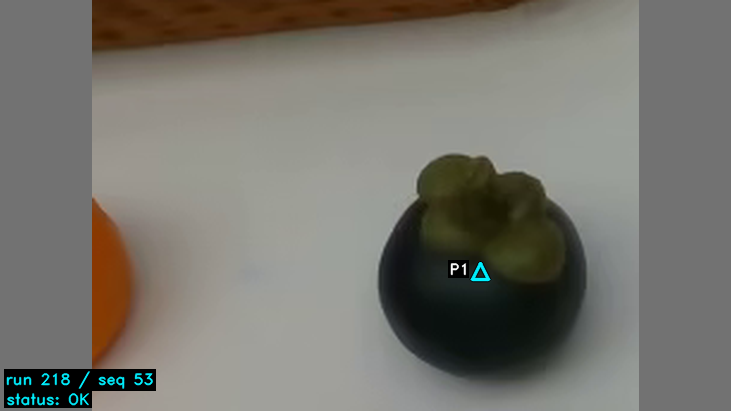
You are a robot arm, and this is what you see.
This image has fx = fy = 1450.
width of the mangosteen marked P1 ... 2.3 in.
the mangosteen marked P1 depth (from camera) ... 16.2 in.
